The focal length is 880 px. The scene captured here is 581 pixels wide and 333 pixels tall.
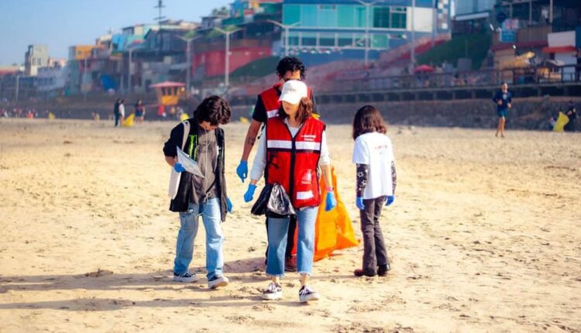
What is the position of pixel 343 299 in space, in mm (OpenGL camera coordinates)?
(424, -1063, -7059)

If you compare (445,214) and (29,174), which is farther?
(29,174)

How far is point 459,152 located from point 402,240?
14295 mm

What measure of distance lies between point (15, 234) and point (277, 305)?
4393 millimetres

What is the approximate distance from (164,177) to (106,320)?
33.9 feet

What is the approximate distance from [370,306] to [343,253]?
2451 mm

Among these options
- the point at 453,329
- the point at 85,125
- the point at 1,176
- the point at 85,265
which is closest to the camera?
the point at 453,329

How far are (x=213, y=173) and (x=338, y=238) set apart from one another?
182cm

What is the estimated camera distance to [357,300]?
22.9 ft

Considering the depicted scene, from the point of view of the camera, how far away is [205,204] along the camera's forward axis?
292 inches

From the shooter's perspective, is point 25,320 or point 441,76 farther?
point 441,76

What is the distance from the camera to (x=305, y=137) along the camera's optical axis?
692 cm

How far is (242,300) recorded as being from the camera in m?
7.04

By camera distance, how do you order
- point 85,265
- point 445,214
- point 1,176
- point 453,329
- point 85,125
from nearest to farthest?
point 453,329, point 85,265, point 445,214, point 1,176, point 85,125

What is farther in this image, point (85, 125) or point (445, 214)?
point (85, 125)

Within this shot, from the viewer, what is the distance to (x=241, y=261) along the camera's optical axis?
8750mm

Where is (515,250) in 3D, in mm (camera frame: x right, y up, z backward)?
(2355, -879, -9234)

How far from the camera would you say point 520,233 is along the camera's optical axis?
34.2 ft

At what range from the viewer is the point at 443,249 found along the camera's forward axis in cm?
936

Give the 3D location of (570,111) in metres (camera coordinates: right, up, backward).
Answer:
(11.64, 2.30, -36.69)

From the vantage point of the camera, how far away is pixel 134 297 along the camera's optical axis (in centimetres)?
705

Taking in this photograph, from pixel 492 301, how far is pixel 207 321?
2.23 meters

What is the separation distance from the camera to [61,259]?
8.67 metres
